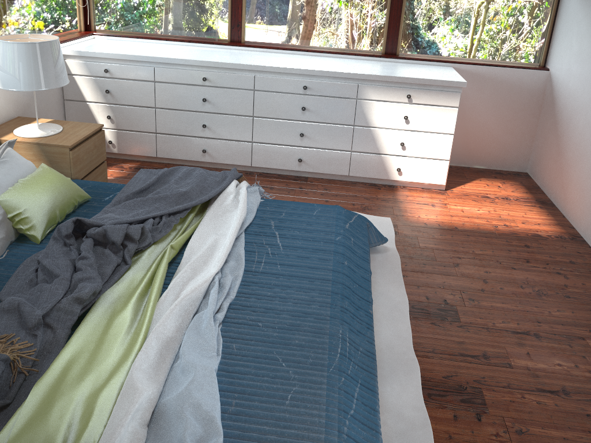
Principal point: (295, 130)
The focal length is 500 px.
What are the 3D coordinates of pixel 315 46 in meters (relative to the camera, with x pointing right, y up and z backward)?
(0.18, 0.73, -4.39)

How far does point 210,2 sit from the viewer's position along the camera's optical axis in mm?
4369

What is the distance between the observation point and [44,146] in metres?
3.00

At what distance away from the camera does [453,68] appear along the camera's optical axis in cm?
410

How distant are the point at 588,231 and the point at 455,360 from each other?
166cm

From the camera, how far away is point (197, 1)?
14.4 ft

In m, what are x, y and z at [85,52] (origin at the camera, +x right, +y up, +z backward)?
(-1.61, 0.60, -3.87)

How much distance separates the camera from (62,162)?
3.03m

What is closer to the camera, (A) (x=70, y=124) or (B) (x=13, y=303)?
(B) (x=13, y=303)

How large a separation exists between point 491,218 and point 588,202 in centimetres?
62

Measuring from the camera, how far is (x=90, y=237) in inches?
84.5

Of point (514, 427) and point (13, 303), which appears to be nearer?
point (13, 303)

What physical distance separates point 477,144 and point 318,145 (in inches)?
58.3

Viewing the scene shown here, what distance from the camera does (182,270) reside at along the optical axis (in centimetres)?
212

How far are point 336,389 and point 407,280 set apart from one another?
1213 mm

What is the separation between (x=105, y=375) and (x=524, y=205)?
322 cm

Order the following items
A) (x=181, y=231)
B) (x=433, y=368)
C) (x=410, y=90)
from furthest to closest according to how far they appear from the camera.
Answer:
1. (x=410, y=90)
2. (x=181, y=231)
3. (x=433, y=368)

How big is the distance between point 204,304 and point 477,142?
10.4ft

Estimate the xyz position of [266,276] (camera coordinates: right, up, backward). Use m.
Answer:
(-0.13, -0.65, -2.23)

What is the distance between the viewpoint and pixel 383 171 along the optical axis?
3925 mm

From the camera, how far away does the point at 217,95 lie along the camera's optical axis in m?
3.87

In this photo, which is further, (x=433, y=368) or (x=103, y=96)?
(x=103, y=96)

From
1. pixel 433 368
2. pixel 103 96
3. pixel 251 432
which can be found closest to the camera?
pixel 251 432
